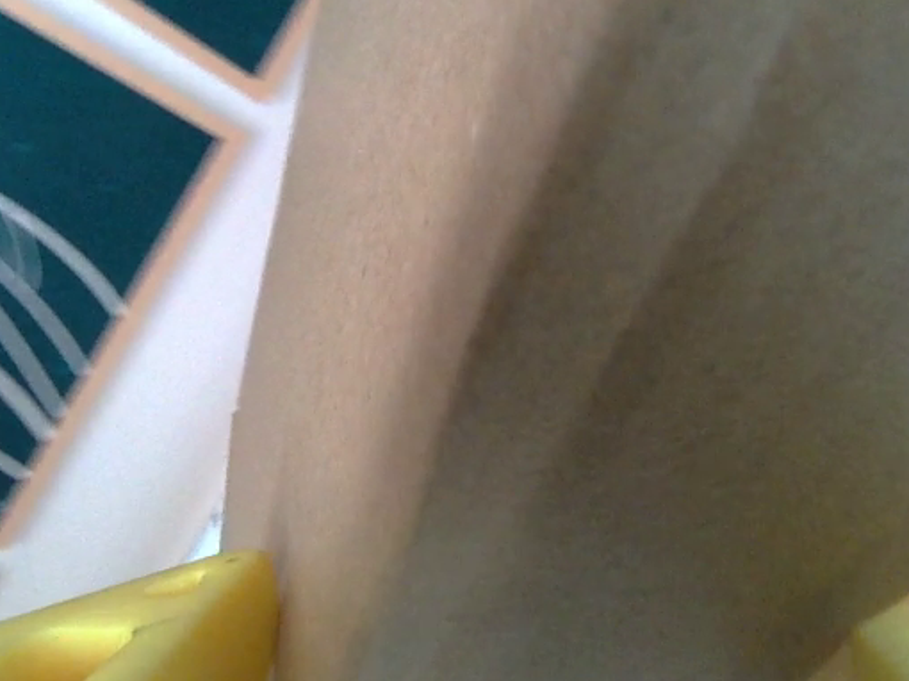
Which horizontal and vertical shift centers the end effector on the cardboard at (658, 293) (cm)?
right by 0.9 centimetres and up by 5.2 centimetres
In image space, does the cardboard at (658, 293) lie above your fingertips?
yes
